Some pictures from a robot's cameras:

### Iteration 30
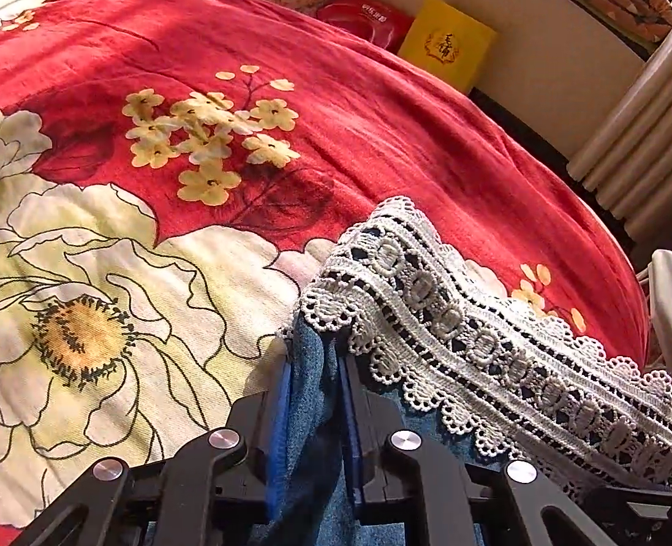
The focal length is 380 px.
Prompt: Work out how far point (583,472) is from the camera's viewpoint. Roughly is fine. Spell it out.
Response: one hundred twenty-five millimetres

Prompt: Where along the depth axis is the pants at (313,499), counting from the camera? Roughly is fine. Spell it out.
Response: one hundred six millimetres

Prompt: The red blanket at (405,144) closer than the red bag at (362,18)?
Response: yes

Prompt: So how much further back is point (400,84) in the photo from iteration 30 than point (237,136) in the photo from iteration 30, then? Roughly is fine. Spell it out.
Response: seventy millimetres


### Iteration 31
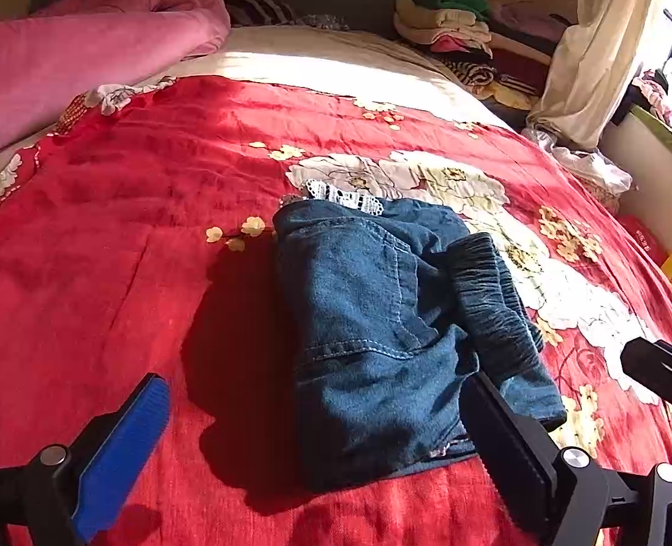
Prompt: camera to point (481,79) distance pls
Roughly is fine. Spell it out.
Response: one thousand four hundred forty-one millimetres

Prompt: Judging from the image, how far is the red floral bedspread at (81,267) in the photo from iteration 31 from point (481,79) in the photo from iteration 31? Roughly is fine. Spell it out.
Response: one thousand seven hundred five millimetres

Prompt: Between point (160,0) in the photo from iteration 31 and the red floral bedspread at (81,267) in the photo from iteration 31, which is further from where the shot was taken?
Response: point (160,0) in the photo from iteration 31

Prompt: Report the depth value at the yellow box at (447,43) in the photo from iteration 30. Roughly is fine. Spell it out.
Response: one thousand fifty-one millimetres

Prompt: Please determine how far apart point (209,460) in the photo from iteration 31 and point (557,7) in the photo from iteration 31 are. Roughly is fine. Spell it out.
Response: two thousand four hundred ninety-four millimetres

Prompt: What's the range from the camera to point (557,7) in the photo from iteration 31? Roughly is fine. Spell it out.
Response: one thousand four hundred ninety millimetres

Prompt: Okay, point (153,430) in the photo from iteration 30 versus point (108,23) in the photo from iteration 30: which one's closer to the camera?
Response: point (153,430) in the photo from iteration 30

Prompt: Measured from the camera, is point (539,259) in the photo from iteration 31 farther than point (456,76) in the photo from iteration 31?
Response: no

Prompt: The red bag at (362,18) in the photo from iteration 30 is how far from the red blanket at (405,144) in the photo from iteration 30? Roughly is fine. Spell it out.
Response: one thousand two hundred eighty-seven millimetres

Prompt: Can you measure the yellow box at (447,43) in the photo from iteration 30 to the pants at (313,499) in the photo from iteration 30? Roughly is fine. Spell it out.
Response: one thousand three hundred eighteen millimetres

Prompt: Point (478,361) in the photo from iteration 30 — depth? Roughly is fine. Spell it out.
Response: one hundred forty-two millimetres

